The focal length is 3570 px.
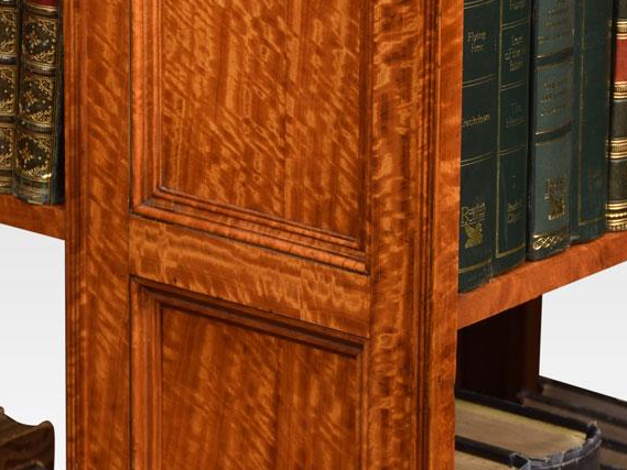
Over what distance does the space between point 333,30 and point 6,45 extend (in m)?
0.42

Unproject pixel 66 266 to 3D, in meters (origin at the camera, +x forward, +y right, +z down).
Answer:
(3.45, -0.24, 0.03)

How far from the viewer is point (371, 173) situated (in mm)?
3191

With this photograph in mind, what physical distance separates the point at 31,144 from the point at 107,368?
0.75 ft

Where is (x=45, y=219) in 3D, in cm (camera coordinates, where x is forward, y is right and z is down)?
(346, -26, -1)

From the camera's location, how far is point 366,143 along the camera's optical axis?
3.19m

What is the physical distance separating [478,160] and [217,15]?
273 mm

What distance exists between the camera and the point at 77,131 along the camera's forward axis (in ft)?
11.1

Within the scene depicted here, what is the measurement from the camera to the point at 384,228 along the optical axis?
3.19 meters

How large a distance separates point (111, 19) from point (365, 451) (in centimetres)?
47

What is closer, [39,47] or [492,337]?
[39,47]

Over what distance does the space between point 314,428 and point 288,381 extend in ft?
0.17

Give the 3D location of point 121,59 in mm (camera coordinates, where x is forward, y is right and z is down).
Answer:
(3334, -179, -163)

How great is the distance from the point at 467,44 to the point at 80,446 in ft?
1.92

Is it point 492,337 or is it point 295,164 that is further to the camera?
point 492,337

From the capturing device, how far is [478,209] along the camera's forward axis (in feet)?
10.8

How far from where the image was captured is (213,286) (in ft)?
10.9

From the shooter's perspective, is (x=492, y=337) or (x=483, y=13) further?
(x=492, y=337)

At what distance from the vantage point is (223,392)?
11.0ft

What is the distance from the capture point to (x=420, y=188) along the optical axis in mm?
3165

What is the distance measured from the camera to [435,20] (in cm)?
312
